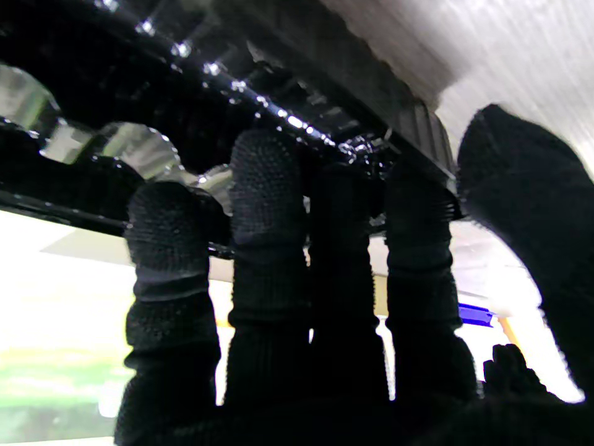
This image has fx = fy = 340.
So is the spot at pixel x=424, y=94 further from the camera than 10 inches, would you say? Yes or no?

no

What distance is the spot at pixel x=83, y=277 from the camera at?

19.0 inches

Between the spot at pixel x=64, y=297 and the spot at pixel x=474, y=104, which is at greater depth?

the spot at pixel x=64, y=297

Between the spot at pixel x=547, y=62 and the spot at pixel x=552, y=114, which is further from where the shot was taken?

the spot at pixel x=552, y=114

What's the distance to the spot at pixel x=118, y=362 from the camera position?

18.4 inches

